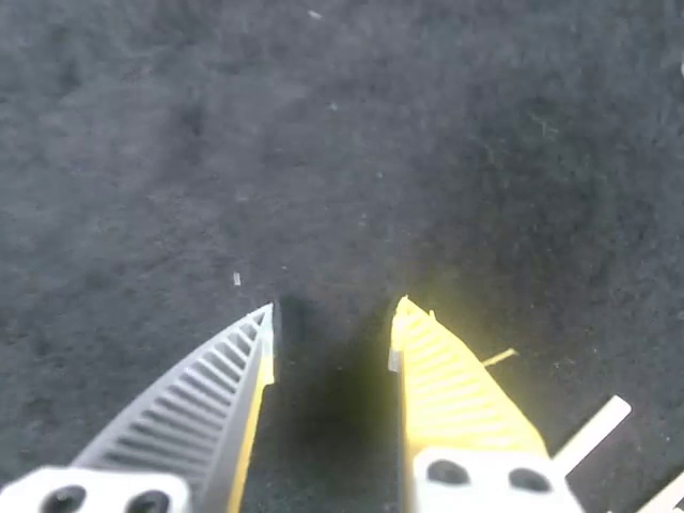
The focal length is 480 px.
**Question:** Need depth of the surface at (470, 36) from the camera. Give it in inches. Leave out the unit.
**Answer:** 4.4

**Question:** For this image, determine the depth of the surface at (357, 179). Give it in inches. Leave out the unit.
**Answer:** 4.6

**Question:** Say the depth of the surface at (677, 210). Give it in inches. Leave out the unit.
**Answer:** 5.0

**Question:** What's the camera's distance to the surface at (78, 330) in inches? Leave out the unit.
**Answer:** 4.8

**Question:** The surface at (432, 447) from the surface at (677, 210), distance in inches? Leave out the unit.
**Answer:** 3.9

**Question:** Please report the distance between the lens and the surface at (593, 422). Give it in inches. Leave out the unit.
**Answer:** 5.7

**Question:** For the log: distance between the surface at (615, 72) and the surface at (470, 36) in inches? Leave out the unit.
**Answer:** 1.5

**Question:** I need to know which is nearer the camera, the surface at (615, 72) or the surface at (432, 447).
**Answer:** surface at (432, 447)

